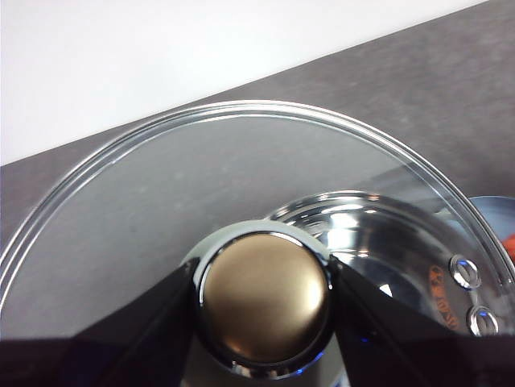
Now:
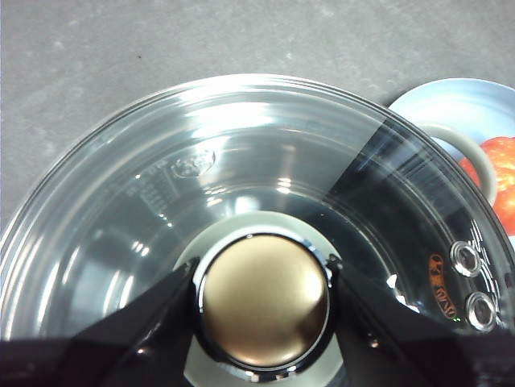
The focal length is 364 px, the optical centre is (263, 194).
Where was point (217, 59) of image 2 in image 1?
[329, 180]
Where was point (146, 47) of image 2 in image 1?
[284, 172]
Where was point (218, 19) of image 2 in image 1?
[330, 158]
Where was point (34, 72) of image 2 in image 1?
[216, 184]
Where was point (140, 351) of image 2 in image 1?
on the gripper
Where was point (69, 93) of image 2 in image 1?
[236, 197]
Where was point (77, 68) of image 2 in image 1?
[242, 183]
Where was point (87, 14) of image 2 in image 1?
[249, 153]
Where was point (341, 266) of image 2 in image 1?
on the gripper
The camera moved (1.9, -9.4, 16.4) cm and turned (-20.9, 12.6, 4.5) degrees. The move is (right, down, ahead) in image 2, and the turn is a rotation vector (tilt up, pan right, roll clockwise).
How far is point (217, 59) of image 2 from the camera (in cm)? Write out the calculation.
Same point in image 1: (329, 180)
Lens distortion: small
With the camera's turn undone = (329, 180) rotated by (20.9, -12.6, -4.5) degrees = (243, 37)
Disparity in x = 243 - 217 = 26 px
Pixels from centre = 243 - 263 = -20 px
Depth = (focal length · move right - pixels from centre · move ahead) / disparity = (364 · 1.9 - (-20) · 16.4) / 26 = (691.6 - (-328)) / 26 = 1019.6 / 26 = 39.2 cm
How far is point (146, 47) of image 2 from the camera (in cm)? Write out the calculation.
Same point in image 1: (284, 172)
Lens distortion: small
With the camera's turn undone = (284, 172) rotated by (20.9, -12.6, -4.5) degrees = (193, 29)
Disparity in x = 193 - 146 = 47 px
Pixels from centre = 193 - 263 = -70 px
Depth = (focal length · move right - pixels from centre · move ahead) / disparity = (364 · 1.9 - (-70) · 16.4) / 47 = (691.6 - (-1148)) / 47 = 1839.6 / 47 = 39.1 cm
